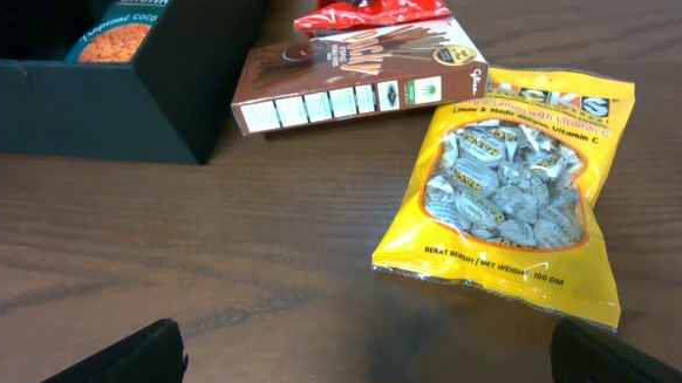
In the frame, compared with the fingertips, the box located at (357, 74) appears higher.
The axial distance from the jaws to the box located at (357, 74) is 158 millimeters.
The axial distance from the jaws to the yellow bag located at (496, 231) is 86 millimeters.
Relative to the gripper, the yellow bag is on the right.
